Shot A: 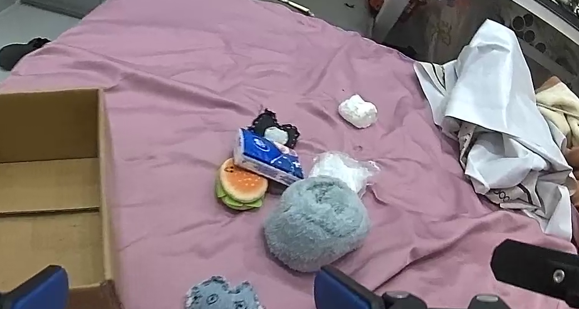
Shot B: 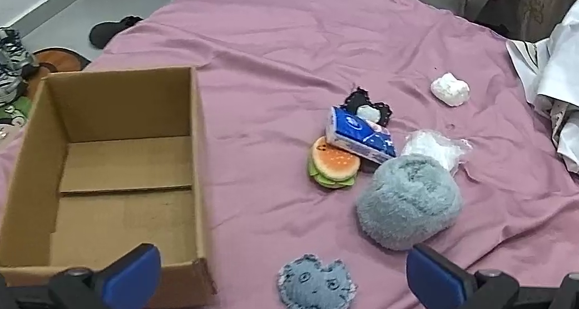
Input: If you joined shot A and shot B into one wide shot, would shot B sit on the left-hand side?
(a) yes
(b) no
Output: (a)
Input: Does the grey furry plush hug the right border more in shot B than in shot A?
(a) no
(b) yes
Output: (b)
